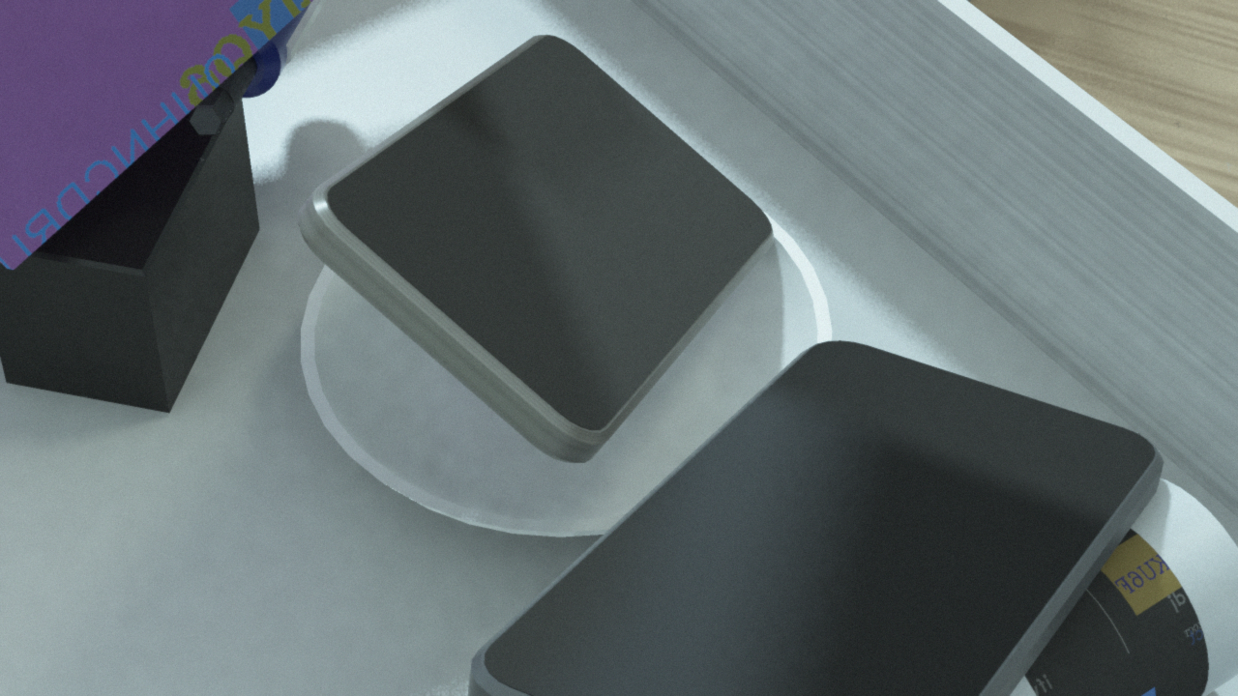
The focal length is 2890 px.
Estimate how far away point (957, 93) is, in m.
0.63
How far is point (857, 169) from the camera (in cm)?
67.7
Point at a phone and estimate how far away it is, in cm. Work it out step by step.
Pixel: (541, 242)
Edge pixels: (411, 121), (679, 354)
Span in the image = √((679 - 411)² + (354 - 121)²) = 355 px
True span ≈ 6.9 cm
Distance = focal length · true span / span in the image = 2890 · 6.9 / 355 = 56.2 cm
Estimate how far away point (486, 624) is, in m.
0.59
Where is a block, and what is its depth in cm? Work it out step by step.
Pixel: (135, 274)
Edge pixels: (58, 391), (189, 124)
Span in the image = √((189 - 58)² + (391 - 124)²) = 297 px
True span ≈ 6.5 cm
Distance = focal length · true span / span in the image = 2890 · 6.5 / 297 = 63.2 cm
